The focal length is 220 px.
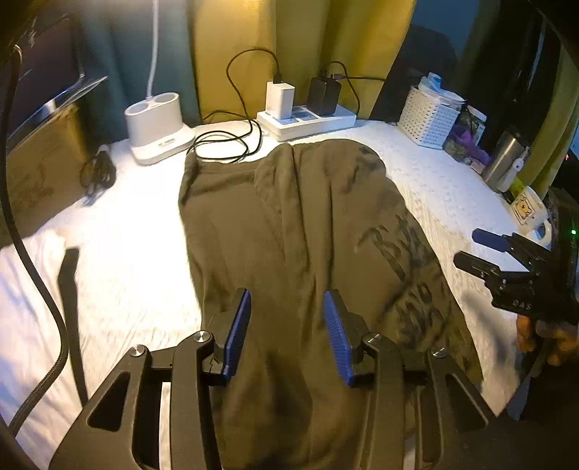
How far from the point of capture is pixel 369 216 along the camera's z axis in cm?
22.4

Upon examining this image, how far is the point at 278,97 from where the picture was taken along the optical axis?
0.957 feet

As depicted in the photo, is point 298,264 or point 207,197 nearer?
point 298,264

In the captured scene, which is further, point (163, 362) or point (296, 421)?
point (296, 421)

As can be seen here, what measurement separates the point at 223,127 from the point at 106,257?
0.28 m

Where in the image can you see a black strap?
[71,307]

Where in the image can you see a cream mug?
(530, 213)

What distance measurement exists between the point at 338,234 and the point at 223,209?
11.9cm

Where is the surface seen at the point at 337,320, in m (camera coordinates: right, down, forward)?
(0.021, 0.035, 0.091)

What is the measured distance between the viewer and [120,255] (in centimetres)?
18.3

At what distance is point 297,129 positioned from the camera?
0.33 meters

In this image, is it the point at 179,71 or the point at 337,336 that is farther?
the point at 179,71

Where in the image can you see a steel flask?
[504,161]

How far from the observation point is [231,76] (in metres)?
0.27

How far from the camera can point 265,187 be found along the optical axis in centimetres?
23.6

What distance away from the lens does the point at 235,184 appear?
0.24 meters

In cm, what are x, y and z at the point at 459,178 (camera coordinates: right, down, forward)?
(36.0, -13.0, 35.3)

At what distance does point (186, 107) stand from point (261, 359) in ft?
1.25

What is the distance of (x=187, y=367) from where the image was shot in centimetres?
6.1

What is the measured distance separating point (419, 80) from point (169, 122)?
49.2 centimetres
